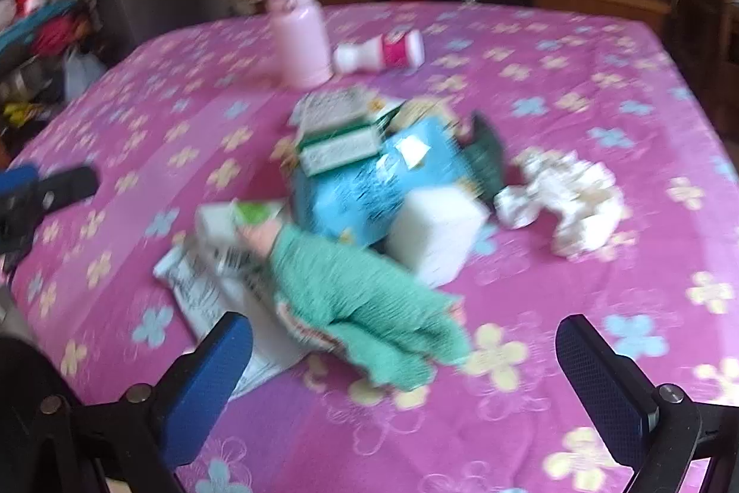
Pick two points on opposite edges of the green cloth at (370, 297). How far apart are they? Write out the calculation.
True size ≈ 5.0 cm
Edges: (342, 346), (393, 261)
Size in pixels = √((393 − 342)² + (346 − 261)²) = 99 px
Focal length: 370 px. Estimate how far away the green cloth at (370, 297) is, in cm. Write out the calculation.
Distance from the camera = focal length × true size / size in pixels = 370 × 5.0 / 99 = 18.7 cm
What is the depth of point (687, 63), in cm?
112.5
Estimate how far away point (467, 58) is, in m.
0.45
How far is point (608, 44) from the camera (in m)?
0.50
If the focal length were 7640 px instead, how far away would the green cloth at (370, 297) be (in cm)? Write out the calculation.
Distance from the camera = focal length × true size / size in pixels = 7640 × 5.0 / 99 = 385.9 cm
